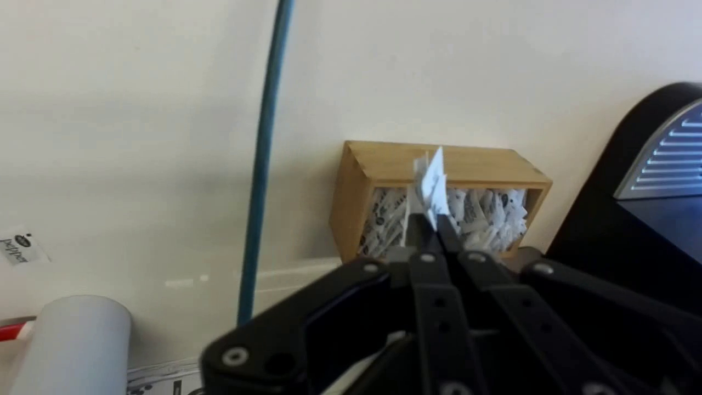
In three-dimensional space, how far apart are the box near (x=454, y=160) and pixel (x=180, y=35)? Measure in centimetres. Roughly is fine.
About 23 centimetres.
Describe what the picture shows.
A black gripper holds a small white packet in front of a wooden box filled with similar packets, with a blue-green rod, a white cylindrical object and a black and silver object around it on a pale surface.
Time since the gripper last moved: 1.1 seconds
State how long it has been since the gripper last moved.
The gripper last moved 1.1 seconds ago.
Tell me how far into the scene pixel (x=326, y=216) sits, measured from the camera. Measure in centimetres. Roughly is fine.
That's 38 centimetres.
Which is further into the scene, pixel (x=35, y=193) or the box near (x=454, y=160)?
My answer is the box near (x=454, y=160).
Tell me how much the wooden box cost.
Can't tell its price from the photo.
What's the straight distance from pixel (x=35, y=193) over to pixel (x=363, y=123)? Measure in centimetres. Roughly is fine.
~25 centimetres
